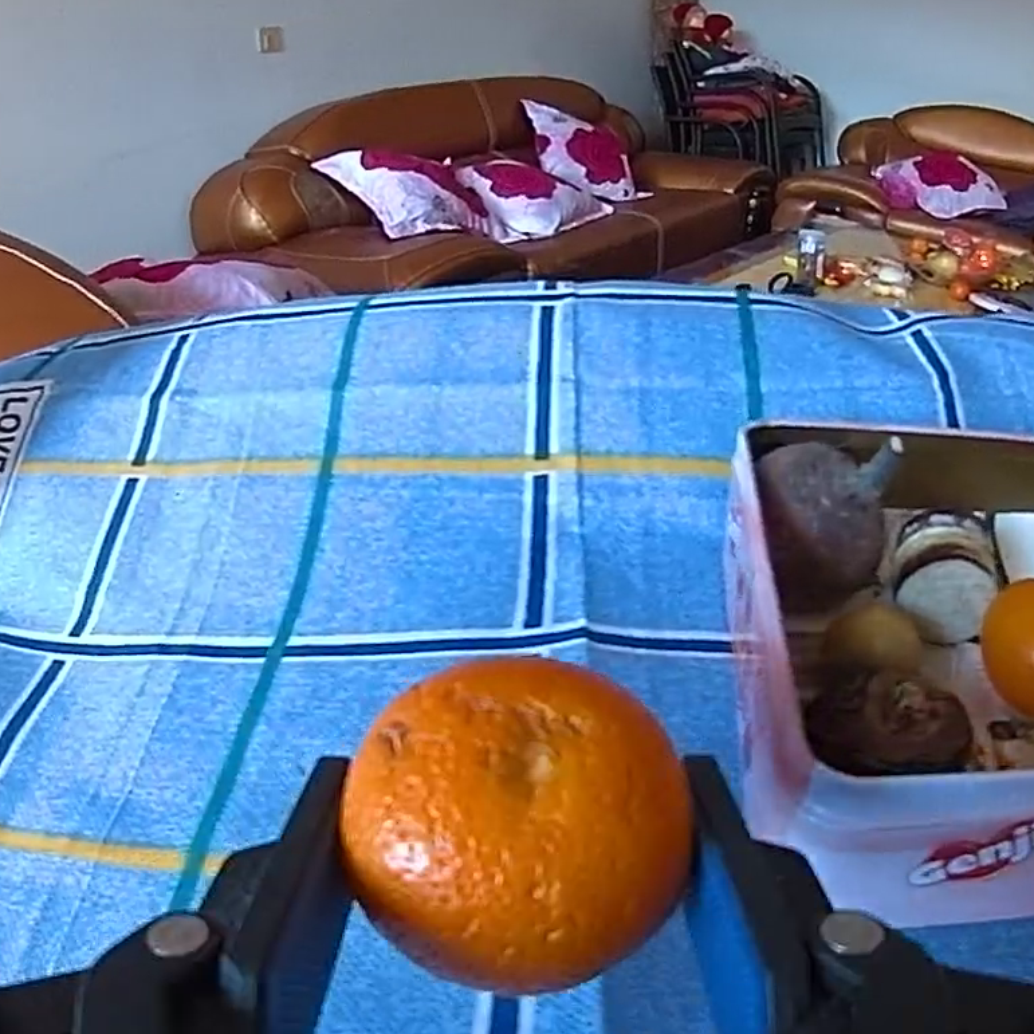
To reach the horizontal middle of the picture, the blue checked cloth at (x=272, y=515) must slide right.
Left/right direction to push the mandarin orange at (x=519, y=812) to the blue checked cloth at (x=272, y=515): left.
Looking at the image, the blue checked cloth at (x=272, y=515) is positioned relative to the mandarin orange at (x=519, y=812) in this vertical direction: up.
